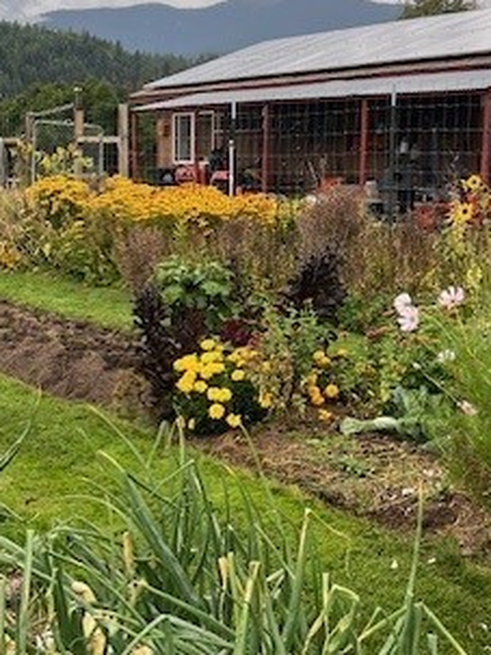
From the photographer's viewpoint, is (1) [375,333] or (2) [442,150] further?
(2) [442,150]

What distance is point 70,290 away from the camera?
10901 millimetres

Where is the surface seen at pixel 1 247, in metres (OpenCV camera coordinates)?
(-2.83, -0.93, 12.77)

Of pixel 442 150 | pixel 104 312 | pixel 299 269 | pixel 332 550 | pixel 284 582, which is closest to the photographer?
pixel 284 582

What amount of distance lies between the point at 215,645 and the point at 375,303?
21.8 feet

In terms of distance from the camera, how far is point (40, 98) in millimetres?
55711

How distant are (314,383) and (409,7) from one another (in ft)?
133

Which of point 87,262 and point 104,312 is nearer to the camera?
point 104,312

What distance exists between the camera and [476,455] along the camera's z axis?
12.4ft

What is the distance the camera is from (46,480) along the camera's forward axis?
4983 millimetres

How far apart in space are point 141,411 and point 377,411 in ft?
4.21

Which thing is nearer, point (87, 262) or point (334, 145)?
point (87, 262)

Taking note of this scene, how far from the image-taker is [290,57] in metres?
26.9

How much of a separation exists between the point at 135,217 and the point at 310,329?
4.90 meters

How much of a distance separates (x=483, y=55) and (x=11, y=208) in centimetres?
981

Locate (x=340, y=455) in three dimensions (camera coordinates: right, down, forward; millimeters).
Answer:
(449, 606, 5371)

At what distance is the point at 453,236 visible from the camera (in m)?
7.94

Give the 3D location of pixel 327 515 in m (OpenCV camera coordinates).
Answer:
(0.33, 0.77, 4.62)

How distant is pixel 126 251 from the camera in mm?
9032

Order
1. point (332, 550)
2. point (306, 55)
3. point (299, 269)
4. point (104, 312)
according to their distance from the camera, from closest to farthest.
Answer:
point (332, 550) < point (299, 269) < point (104, 312) < point (306, 55)

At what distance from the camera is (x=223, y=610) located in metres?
2.07

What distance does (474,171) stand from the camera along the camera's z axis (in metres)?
19.6

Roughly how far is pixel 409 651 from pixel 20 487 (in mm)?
3520
